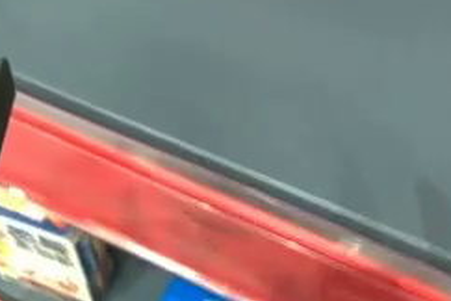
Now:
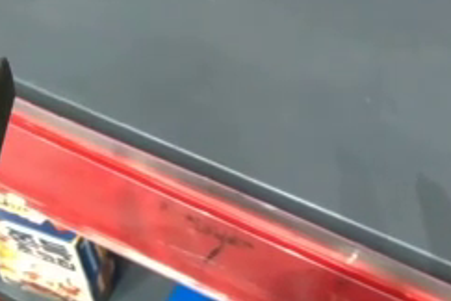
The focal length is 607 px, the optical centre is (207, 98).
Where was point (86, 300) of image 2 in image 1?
[84, 296]
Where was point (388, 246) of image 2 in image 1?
[388, 240]
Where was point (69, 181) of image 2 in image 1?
[70, 175]
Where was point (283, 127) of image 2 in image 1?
[281, 122]
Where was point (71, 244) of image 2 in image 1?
[70, 241]
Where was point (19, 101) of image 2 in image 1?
[24, 98]
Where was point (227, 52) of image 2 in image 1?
[226, 49]
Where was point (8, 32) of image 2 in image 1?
[9, 29]
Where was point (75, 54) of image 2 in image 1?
[75, 51]
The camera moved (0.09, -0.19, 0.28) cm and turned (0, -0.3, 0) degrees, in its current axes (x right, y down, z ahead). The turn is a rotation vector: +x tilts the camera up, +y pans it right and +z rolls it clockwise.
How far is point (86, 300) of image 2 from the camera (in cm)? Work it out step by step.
Same point in image 1: (84, 296)
Lens distortion: small
With the camera's turn undone = (84, 296) rotated by (0, 0.3, 0) degrees = (87, 296)
Disparity in y = 296 − 300 = -4 px, too small to triangulate
Estimated depth ≈ 53.5 cm
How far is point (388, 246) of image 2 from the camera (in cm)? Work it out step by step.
Same point in image 1: (388, 240)
Lens distortion: small
With the camera's turn undone = (388, 240) rotated by (0, 0.3, 0) degrees = (391, 240)
Disparity in y = 240 − 246 = -6 px, too small to triangulate
Estimated depth ≈ 19.8 cm
